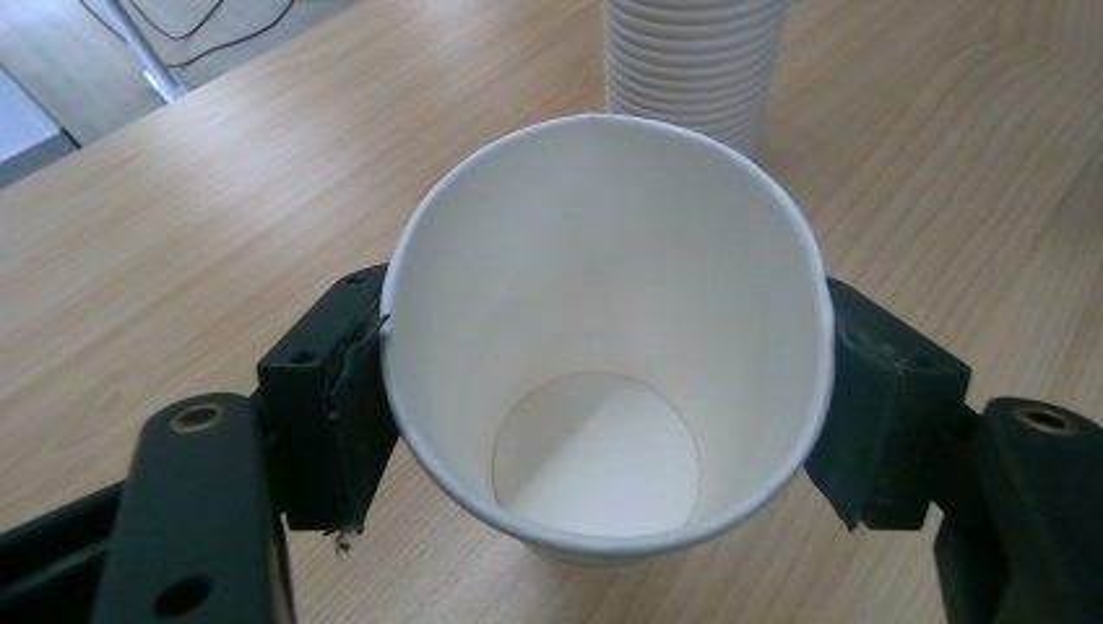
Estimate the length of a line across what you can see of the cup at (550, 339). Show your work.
Real span ≈ 6.8 cm
Edges: (383, 339), (831, 339)
Span in the image = 831 − 383 = 448 px
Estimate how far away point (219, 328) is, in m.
0.247
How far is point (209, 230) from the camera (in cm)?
28.6
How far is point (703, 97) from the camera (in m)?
0.223
